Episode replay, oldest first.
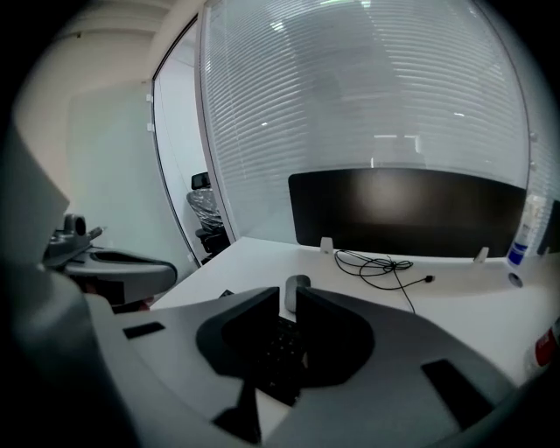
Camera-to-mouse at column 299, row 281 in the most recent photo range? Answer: 31 cm
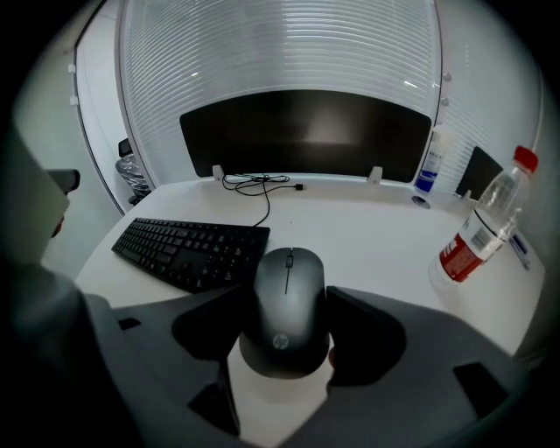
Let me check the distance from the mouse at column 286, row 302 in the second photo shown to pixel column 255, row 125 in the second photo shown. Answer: 42 cm
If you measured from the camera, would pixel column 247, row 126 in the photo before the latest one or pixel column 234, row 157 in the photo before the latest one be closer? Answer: pixel column 247, row 126 in the photo before the latest one
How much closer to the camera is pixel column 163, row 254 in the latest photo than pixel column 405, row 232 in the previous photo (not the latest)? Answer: 8 cm
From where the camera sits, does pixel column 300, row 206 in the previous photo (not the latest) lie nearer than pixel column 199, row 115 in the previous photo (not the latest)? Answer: yes
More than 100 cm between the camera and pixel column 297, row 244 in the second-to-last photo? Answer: no
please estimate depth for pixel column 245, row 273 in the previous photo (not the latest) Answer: 39 cm
